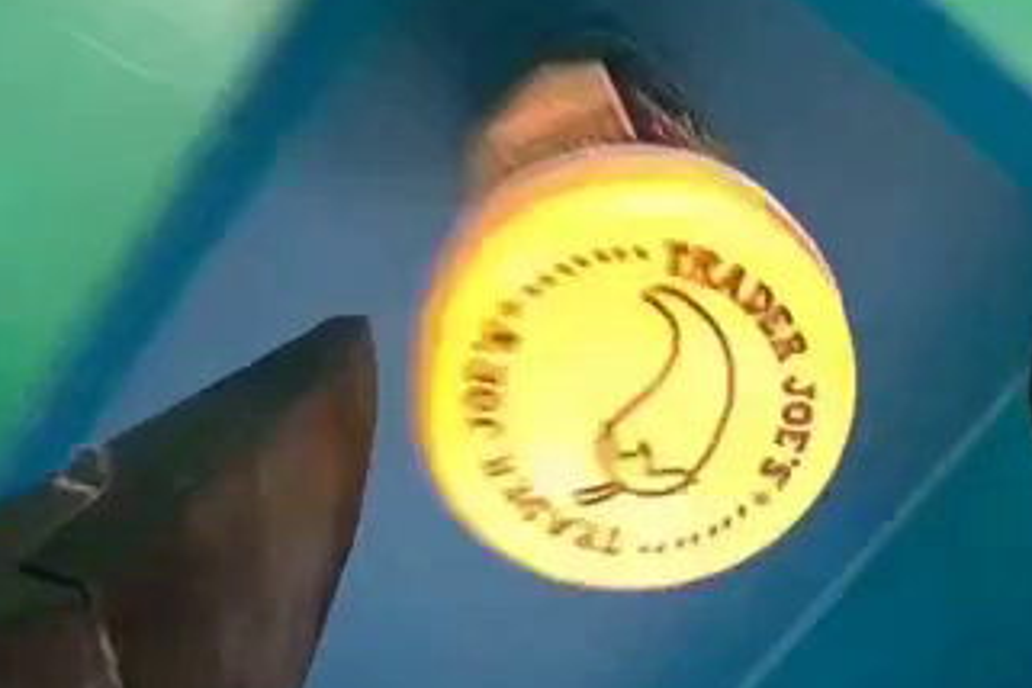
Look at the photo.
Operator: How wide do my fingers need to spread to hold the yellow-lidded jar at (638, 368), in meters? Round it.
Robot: The width across the yellow-lidded jar at (638, 368) works out to 0.05 meters.
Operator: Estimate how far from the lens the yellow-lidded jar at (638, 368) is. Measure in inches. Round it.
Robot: The yellow-lidded jar at (638, 368) has a depth from the camera of 5 inches.
